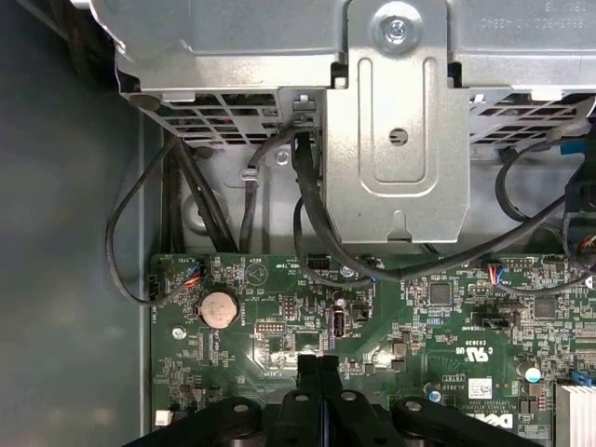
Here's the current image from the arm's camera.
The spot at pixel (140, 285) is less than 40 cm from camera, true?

Yes

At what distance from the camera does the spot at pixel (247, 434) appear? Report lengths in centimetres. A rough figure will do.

About 10 cm

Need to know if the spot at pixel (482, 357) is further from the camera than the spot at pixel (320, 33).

Yes

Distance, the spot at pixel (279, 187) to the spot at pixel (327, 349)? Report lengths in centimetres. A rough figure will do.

About 10 cm

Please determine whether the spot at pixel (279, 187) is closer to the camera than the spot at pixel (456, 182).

No

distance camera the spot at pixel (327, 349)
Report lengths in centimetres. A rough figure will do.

About 21 cm

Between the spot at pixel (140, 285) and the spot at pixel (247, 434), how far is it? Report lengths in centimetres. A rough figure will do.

About 12 cm

